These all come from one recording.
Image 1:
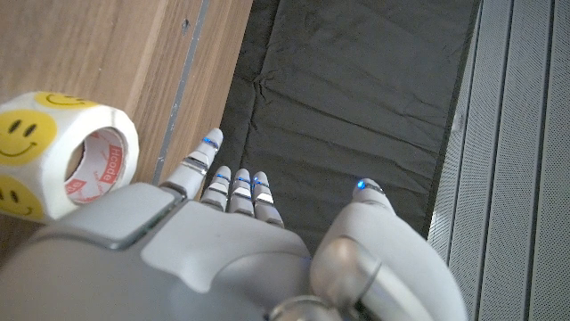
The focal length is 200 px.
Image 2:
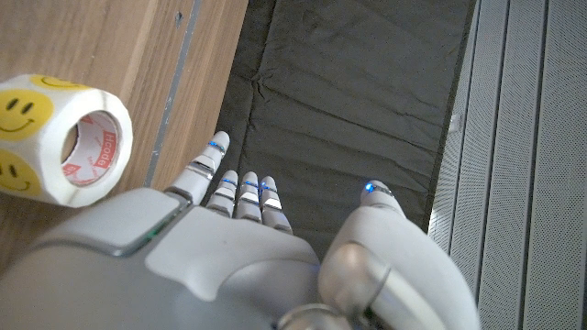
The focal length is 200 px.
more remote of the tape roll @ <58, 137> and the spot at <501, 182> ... The spot at <501, 182>
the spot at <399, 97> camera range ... 31 inches
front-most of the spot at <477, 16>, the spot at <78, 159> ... The spot at <78, 159>
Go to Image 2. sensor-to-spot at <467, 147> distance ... 59 inches
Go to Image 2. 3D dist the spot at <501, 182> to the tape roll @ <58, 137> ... 72 inches
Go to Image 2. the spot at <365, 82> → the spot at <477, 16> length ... 68 inches
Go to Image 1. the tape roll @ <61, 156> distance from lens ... 4 inches
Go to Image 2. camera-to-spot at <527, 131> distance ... 46 inches
